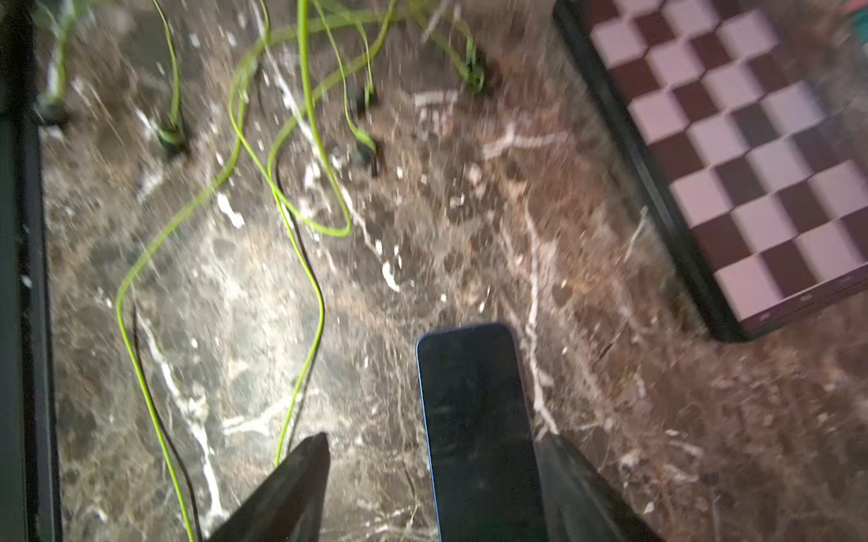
How far are you from the black glossy-screened phone? Measure from the fingertips. Give it in cm. Tell me briefly.
Answer: The black glossy-screened phone is located 12.6 cm from the end effector's fingertips.
